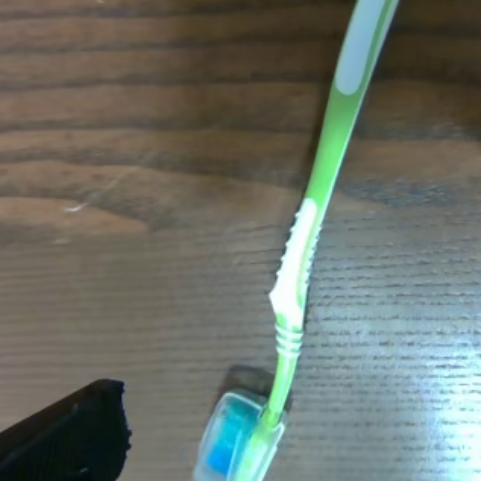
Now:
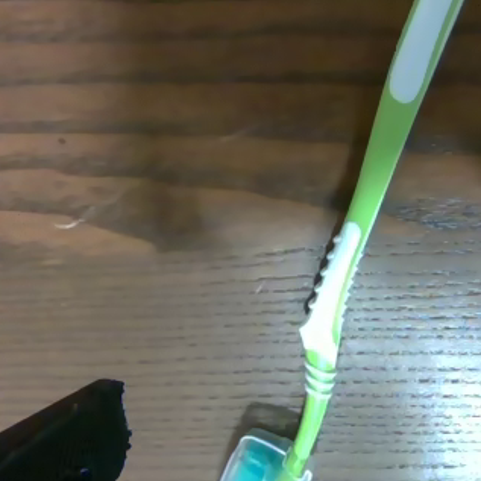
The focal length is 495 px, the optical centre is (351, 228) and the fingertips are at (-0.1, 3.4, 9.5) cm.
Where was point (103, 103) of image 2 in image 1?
[102, 103]
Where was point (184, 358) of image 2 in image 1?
[174, 326]
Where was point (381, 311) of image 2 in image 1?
[343, 280]
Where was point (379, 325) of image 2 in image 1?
[341, 293]
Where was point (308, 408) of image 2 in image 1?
[280, 366]
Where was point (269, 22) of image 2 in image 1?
[237, 31]
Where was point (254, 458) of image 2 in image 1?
[233, 412]
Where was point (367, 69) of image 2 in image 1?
[321, 68]
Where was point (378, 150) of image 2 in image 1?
[329, 138]
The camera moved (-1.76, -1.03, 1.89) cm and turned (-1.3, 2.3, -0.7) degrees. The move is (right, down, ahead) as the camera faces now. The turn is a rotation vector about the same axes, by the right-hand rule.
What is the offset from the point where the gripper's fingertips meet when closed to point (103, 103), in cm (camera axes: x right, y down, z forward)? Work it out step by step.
Same point in image 1: (102, 103)
Lens distortion: small
Corrected for the turn = (102, 103) rotated by (1.3, -2.3, 0.7) degrees = (77, 85)
Shift in x = 77 - 103 = -26 px
Pixels from centre = 77 - 351 = -274 px
Depth = (focal length × move right - pixels from centre × move ahead) / shift = (495 × (-1.76) - (-274) × 1.89) / (-26) = (-871.2 - (-517.86)) / (-26) = -353.34 / (-26) = 13.6 cm
Right of the camera = (x - centre x) × depth / focal length = (103 - 351) × 13.6 / 495 = -6.8 cm
Down from the camera = (y - centre y) × depth / focal length = (103 - 228) × 13.6 / 495 = -3.4 cm
Offset = (right, down, depth) - fingertips = (-6.8, -3.4, 13.6) - (-0.1, 3.4, 9.5) = (-6.7, -6.8, 4.1) cm
Between the fingers? no
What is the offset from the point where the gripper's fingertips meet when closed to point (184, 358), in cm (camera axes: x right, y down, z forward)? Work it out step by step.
Same point in image 1: (174, 326)
Lens distortion: small
Corrected for the turn = (174, 326) rotated by (1.3, -2.3, 0.7) degrees = (151, 313)
Shift in y = 313 - 358 = -45 px
Pixels from centre = 313 - 228 = 85 px
Depth = (focal length × move down - pixels from centre × move ahead) / shift = (495 × (-1.03) - 85 × 1.89) / (-45) = (-509.85 - 160.65) / (-45) = -670.5 / (-45) = 14.9 cm
Right of the camera = (x - centre x) × depth / focal length = (184 - 351) × 14.9 / 495 = -5.0 cm
Down from the camera = (y - centre y) × depth / focal length = (358 - 228) × 14.9 / 495 = 3.9 cm
Offset = (right, down, depth) - fingertips = (-5.0, 3.9, 14.9) - (-0.1, 3.4, 9.5) = (-4.9, 0.5, 5.4) cm
Between the fingers? no
